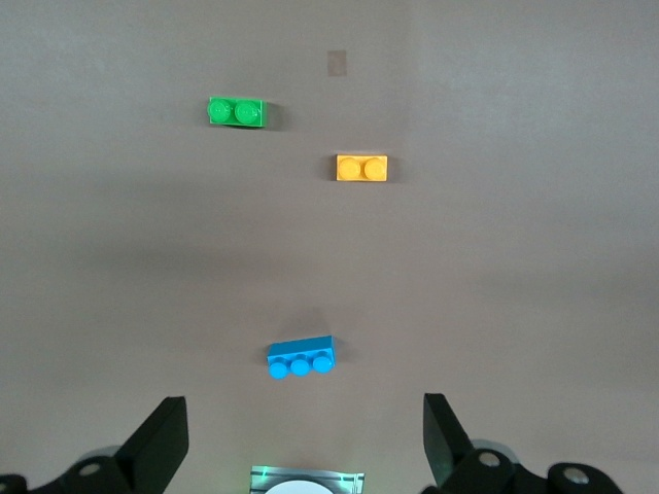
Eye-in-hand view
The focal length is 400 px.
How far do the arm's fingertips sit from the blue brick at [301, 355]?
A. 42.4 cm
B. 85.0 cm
A. 42.4 cm
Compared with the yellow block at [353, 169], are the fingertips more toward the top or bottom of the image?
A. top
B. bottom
B. bottom
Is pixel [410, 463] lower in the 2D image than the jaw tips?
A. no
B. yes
B. yes
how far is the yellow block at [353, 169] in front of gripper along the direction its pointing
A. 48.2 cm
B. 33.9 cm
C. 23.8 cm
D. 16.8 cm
B. 33.9 cm
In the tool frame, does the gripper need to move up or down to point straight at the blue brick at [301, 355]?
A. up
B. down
B. down
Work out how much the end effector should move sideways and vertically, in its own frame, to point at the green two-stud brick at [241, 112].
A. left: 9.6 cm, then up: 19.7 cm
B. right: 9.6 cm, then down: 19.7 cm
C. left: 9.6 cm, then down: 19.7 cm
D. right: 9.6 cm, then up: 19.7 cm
A. left: 9.6 cm, then up: 19.7 cm
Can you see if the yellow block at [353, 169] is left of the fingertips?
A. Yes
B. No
B. No
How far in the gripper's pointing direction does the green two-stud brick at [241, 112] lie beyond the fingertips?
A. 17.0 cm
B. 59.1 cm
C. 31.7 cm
C. 31.7 cm
